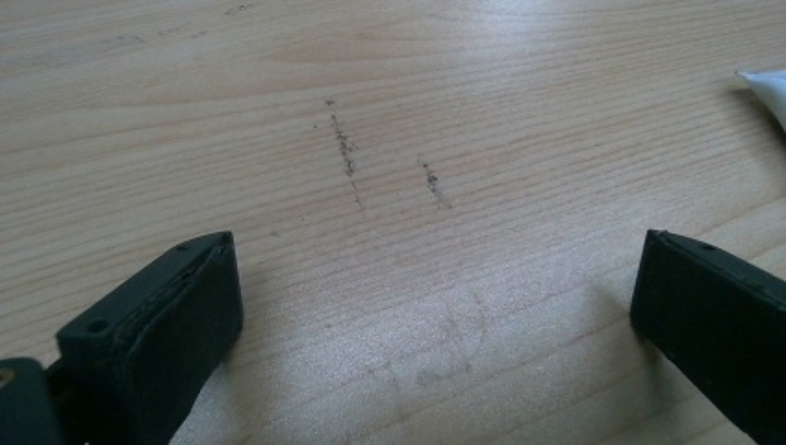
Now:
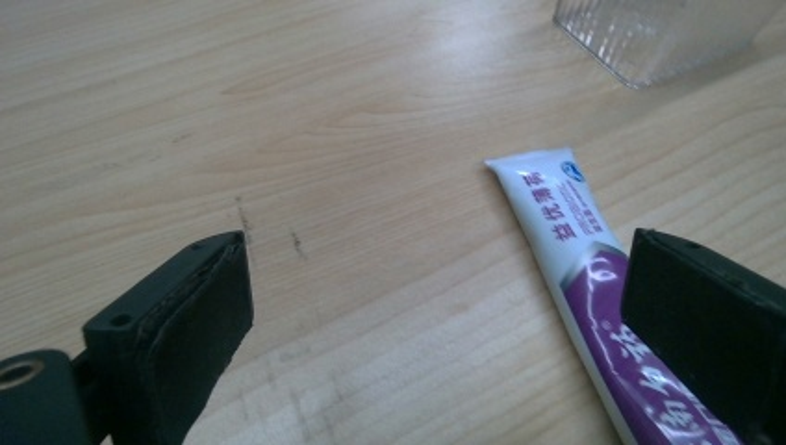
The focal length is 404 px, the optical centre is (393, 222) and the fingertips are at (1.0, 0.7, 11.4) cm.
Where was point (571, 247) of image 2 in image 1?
out of view
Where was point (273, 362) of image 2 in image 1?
[406, 385]
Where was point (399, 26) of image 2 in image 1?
out of view
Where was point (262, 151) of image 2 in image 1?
[365, 36]
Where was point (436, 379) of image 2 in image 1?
out of view
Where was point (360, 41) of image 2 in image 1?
out of view
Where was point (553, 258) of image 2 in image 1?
out of view
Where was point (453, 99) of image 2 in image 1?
out of view
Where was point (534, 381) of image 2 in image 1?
out of view
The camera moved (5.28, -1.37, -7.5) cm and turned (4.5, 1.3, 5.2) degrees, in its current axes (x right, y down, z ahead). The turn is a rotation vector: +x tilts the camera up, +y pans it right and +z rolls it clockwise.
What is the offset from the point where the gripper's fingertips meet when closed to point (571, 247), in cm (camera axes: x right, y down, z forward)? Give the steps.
Match in image 1: out of view, so can't triangulate
Depth ≈ 16.4 cm
Right of the camera = (x - centre x) * depth / focal length = (571 - 393) * 16.4 / 404 = 7.2 cm
Down from the camera = (y - centre y) * depth / focal length = (247 - 222) * 16.4 / 404 = 1.0 cm
From the fingertips = (right, down, depth) - fingertips = (7.2, 1.0, 16.4) - (1.0, 0.7, 11.4) = (6.2, 0.3, 5.0) cm
Between the fingers? no
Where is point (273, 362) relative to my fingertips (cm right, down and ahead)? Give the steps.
Match in image 1: (406, 385)
Lens distortion: small
Without the rotation = (406, 385) rotated by (-4.5, -1.3, -5.2) degrees = (414, 421)
Disparity in x = 414 - 273 = 141 px
Pixels from centre = 414 - 393 = 21 px
Depth = (focal length * move right - pixels from centre * move ahead) / disparity = (404 * 5.28 - 21 * (-7.5)) / 141 = (2133.12 - (-157.5)) / 141 = 2290.62 / 141 = 16.2 cm
Right of the camera = (x - centre x) * depth / focal length = (273 - 393) * 16.2 / 404 = -4.8 cm
Down from the camera = (y - centre y) * depth / focal length = (362 - 222) * 16.2 / 404 = 5.6 cm
From the fingertips = (right, down, depth) - fingertips = (-4.8, 5.6, 16.2) - (1.0, 0.7, 11.4) = (-5.8, 4.9, 4.8) cm
Between the fingers? no
